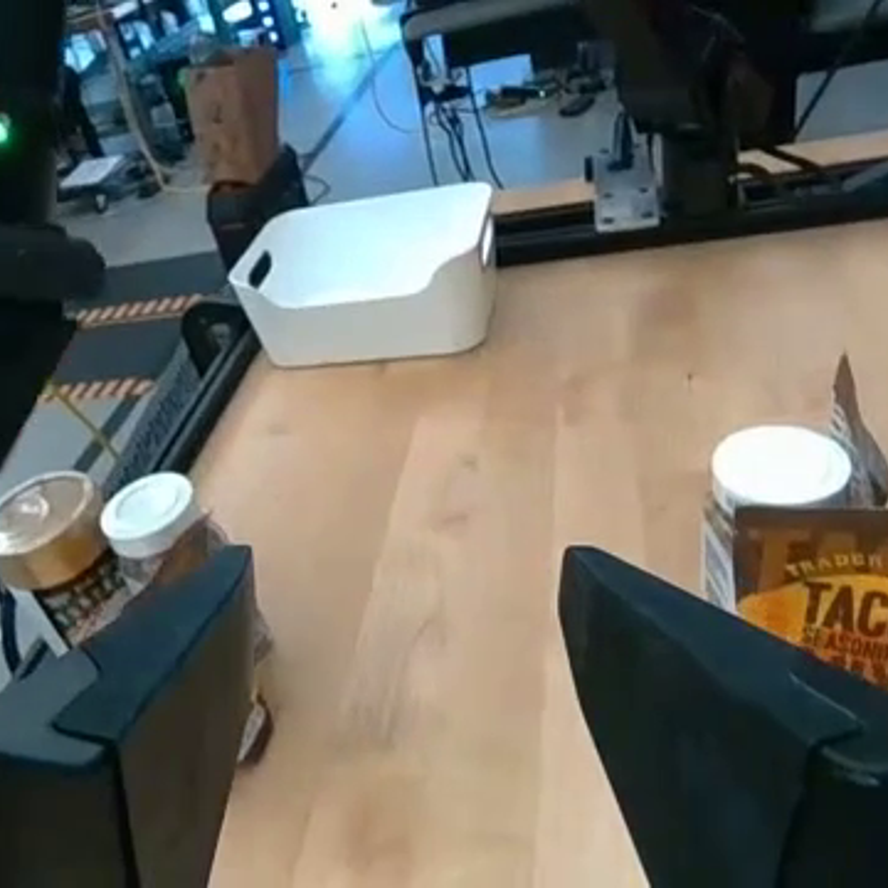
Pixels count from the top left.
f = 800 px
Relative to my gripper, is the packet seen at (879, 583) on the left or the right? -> With respect to the fingers, the packet seen at (879, 583) is located on the right.
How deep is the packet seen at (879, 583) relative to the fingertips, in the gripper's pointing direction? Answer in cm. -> Projected onto the approach axis, the distance from the fingertips to the packet seen at (879, 583) comes to 12.7 centimetres.
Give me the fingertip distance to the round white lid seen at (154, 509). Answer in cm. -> The gap from the gripper tips to the round white lid seen at (154, 509) is around 26.6 centimetres.
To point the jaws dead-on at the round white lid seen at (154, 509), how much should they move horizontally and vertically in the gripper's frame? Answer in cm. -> The in-plane displacement from the gripper axis to the round white lid seen at (154, 509) amounts to 9.4 centimetres left and 9.1 centimetres down.
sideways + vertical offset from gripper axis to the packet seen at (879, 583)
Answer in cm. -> In the gripper's frame, pointing the fingers straight at the packet seen at (879, 583) calls for a shift of 16.2 centimetres right and 7.0 centimetres down.
